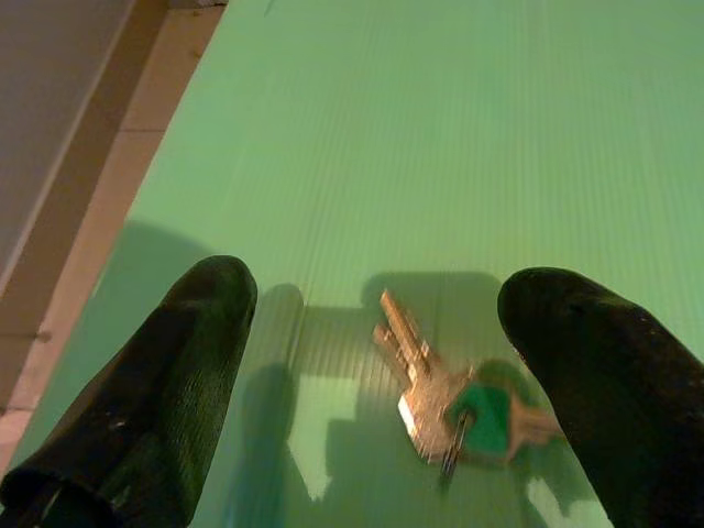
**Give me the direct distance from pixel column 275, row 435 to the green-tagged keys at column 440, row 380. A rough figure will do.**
As the crow flies, pixel column 275, row 435 to the green-tagged keys at column 440, row 380 is 0.05 meters.

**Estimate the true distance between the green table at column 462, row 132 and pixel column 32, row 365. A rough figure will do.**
Pixel column 32, row 365 lies at a distance from the green table at column 462, row 132 of about 0.83 meters.

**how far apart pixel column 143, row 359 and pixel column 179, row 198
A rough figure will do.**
The actual distance between pixel column 143, row 359 and pixel column 179, row 198 is close to 0.11 meters.

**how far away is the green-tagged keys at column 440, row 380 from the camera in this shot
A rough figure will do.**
Measured from the camera, the green-tagged keys at column 440, row 380 is 0.12 meters away.

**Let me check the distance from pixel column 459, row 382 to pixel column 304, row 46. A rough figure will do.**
The Euclidean distance from pixel column 459, row 382 to pixel column 304, row 46 measures 0.16 meters.

